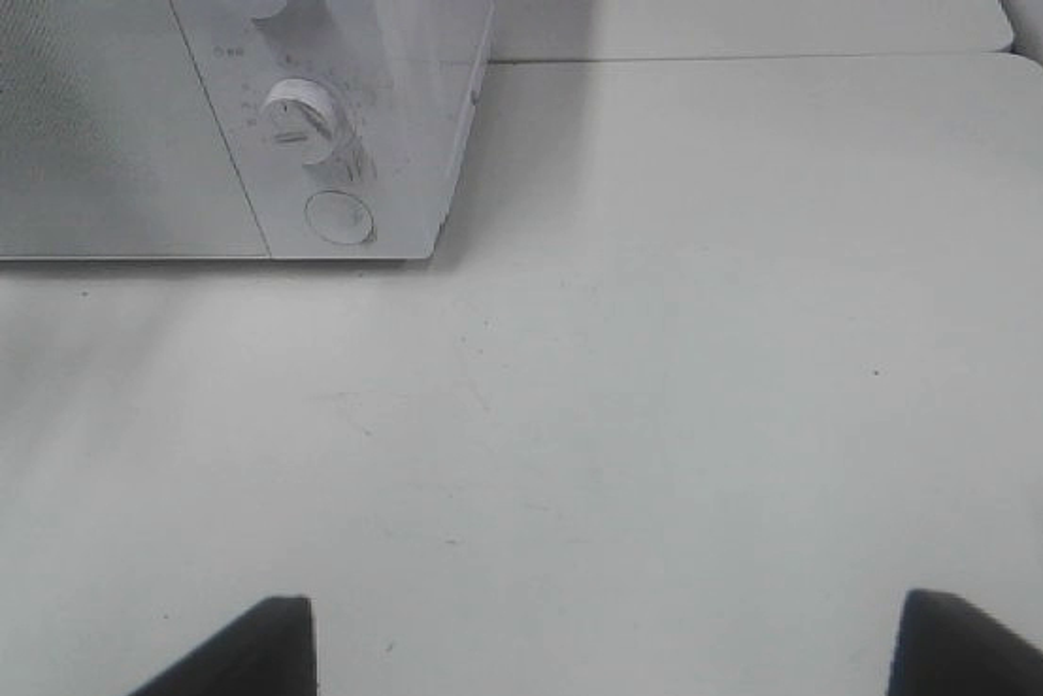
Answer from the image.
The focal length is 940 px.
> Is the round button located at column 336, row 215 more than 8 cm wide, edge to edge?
no
